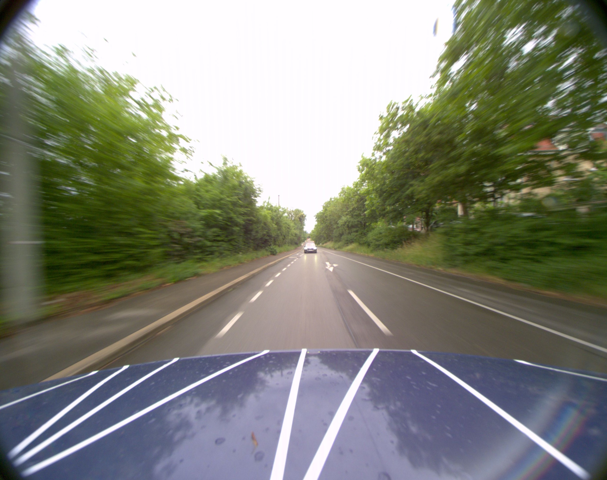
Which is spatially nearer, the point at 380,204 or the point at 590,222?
the point at 590,222

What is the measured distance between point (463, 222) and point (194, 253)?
12134 millimetres

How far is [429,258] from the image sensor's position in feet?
43.5

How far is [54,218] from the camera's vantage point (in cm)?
429

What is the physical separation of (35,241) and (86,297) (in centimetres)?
157

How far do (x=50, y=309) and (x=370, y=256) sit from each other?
22725 mm

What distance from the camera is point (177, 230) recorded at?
9.39m

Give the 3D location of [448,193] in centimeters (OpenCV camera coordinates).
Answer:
(716, -245, 1058)

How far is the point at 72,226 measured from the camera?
17.1 feet

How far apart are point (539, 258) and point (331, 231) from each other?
2648 inches

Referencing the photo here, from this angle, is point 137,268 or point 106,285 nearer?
point 106,285

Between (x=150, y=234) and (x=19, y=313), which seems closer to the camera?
(x=19, y=313)

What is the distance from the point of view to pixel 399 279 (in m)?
9.09

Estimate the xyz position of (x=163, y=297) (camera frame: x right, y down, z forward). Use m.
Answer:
(-3.99, 1.55, 6.02)

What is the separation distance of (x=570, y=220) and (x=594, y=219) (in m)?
0.62

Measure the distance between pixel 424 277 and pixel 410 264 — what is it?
4.86m

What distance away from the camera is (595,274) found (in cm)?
553

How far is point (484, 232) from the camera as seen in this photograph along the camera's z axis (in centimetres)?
919

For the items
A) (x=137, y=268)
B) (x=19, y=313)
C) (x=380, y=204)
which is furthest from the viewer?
(x=380, y=204)

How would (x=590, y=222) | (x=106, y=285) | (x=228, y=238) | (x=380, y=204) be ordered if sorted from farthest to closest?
(x=380, y=204), (x=228, y=238), (x=590, y=222), (x=106, y=285)

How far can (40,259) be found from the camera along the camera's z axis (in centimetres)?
418

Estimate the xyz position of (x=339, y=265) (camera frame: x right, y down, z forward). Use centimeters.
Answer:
(233, 154, 1418)

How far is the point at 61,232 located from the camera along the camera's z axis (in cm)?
439
